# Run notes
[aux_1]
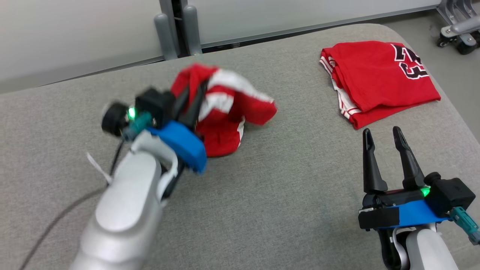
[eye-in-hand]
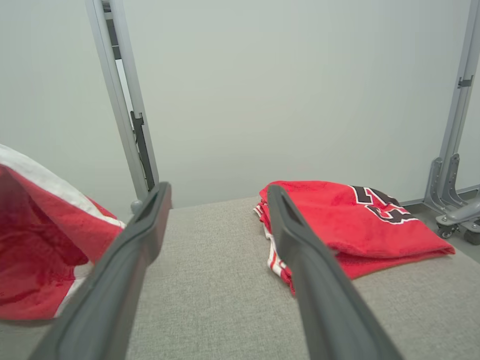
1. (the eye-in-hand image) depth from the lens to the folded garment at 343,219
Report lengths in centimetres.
30.6
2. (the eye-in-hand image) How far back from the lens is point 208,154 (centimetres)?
73.4
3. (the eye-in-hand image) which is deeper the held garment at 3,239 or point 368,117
point 368,117
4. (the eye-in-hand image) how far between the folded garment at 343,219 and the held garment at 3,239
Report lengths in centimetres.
37.1
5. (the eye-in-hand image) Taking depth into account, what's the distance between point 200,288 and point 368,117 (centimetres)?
75.6
